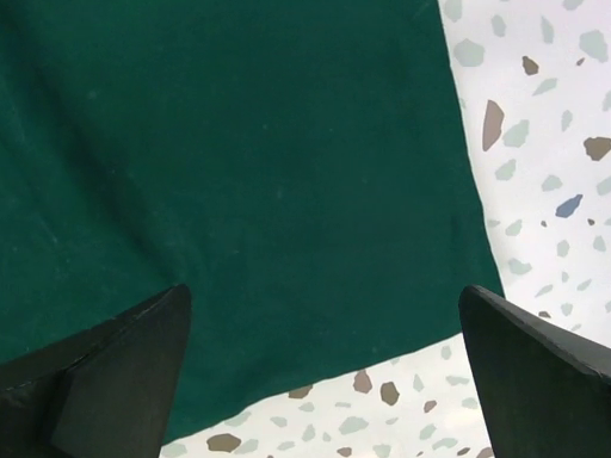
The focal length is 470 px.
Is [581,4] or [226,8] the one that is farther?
[581,4]

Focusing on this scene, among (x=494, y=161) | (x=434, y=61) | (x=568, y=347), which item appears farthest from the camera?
(x=494, y=161)

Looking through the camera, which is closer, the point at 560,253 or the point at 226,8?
the point at 226,8

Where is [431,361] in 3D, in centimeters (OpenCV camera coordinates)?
(8.4, 8.9, 30.7)

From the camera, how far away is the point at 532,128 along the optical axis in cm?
26.2

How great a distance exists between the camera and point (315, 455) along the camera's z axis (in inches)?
12.46

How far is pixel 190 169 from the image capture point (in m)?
0.237

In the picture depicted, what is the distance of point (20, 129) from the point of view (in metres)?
0.219

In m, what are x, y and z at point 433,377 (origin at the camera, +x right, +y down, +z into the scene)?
(0.087, 0.101, 0.311)

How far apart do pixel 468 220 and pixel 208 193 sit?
0.149 m

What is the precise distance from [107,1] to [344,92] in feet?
0.368

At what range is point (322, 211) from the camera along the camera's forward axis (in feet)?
0.834

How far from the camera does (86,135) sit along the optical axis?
0.735 feet

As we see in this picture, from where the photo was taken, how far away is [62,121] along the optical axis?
0.221 m

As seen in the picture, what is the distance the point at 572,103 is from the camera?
260 millimetres

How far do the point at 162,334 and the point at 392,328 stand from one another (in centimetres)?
18.9

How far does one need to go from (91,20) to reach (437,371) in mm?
280

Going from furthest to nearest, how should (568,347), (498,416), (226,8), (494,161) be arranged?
1. (494,161)
2. (226,8)
3. (498,416)
4. (568,347)

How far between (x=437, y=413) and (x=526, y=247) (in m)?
0.132

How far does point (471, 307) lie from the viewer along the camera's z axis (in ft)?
0.454

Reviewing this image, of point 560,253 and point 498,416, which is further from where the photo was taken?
point 560,253

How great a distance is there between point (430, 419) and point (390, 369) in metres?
0.058

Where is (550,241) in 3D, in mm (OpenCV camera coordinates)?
(156, 8, 290)
